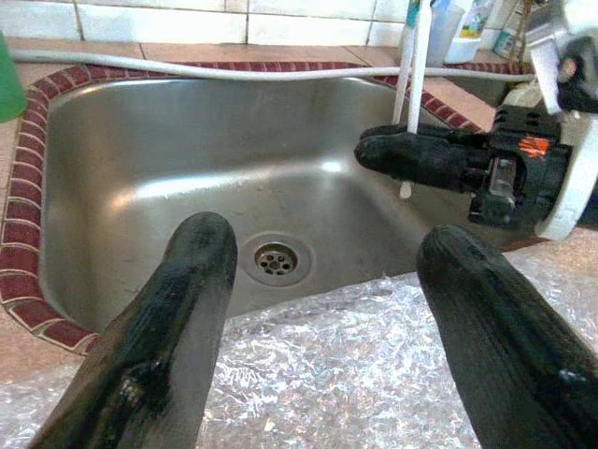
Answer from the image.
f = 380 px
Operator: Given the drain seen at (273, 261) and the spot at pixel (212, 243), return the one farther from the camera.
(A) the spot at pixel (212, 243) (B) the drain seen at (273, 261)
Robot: B
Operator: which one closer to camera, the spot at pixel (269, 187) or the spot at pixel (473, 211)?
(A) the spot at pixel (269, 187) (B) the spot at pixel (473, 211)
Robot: B
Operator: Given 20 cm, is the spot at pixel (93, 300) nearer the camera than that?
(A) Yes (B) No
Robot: B
